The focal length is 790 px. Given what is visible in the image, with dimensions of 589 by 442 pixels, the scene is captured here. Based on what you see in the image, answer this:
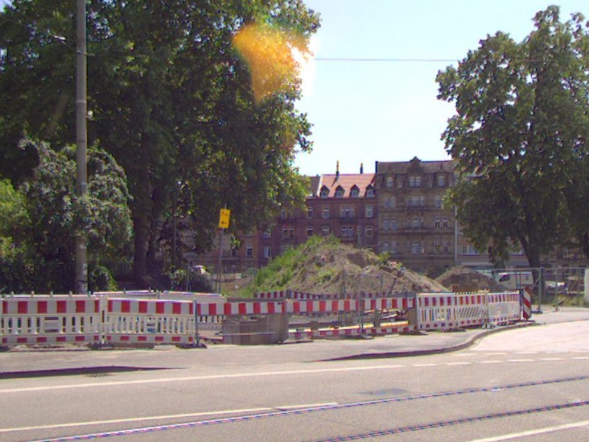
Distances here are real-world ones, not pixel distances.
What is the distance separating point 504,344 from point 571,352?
2.44 m

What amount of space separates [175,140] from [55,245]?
31.7ft

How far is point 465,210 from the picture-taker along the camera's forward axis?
6337cm

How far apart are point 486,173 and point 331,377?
53.7 m

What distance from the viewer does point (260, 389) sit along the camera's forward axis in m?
10.1

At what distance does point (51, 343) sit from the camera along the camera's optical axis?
59.4 feet

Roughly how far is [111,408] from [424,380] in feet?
14.5

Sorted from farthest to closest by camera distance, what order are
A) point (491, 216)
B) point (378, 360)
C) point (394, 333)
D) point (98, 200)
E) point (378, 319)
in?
point (491, 216), point (378, 319), point (98, 200), point (394, 333), point (378, 360)

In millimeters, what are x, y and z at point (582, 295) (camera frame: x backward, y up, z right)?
(-42730, -3808, 15246)

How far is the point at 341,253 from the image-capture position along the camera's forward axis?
52209 mm

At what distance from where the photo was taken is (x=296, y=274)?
50.2 metres

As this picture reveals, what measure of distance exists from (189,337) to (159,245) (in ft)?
83.1

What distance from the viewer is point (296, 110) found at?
36.4m

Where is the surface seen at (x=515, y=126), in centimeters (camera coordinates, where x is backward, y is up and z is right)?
(-6690, 737, 1814)

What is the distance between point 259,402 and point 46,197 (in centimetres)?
1503

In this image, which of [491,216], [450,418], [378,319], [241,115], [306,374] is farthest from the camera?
[491,216]

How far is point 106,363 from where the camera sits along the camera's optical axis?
1324 centimetres

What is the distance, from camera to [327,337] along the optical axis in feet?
61.5

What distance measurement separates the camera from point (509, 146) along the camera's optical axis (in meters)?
59.1

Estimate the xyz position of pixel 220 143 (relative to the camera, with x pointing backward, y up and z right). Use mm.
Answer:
(-39795, 3676, -3709)

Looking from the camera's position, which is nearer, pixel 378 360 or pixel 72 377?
pixel 72 377

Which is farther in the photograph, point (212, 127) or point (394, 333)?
point (212, 127)

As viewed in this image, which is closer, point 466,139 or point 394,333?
point 394,333
